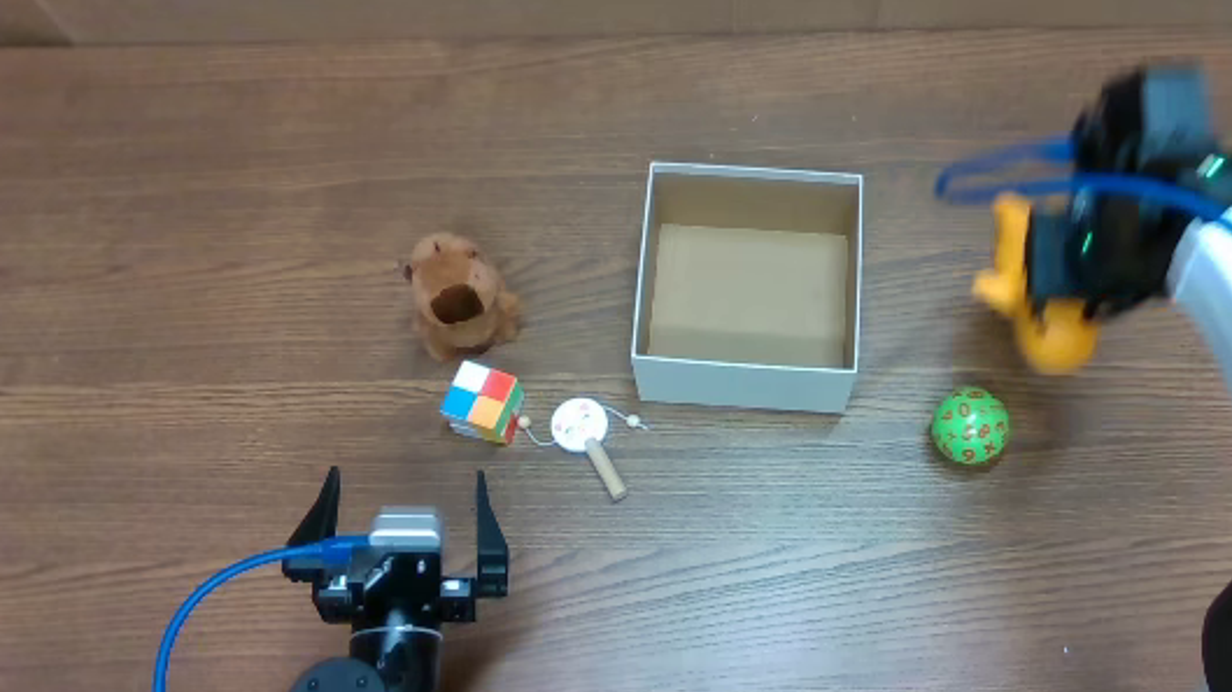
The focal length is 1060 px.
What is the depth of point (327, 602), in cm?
68.8
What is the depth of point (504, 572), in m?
0.73
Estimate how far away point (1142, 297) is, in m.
0.75
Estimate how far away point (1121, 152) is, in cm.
65.6
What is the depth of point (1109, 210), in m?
0.70
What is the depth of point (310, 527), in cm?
69.9
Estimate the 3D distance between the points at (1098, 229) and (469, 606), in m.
0.49
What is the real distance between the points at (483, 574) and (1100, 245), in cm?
46.5
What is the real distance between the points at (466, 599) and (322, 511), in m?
0.12
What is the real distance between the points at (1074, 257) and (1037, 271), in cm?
2.6
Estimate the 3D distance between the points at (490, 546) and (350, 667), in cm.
13.7
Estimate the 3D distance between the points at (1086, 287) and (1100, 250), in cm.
5.3
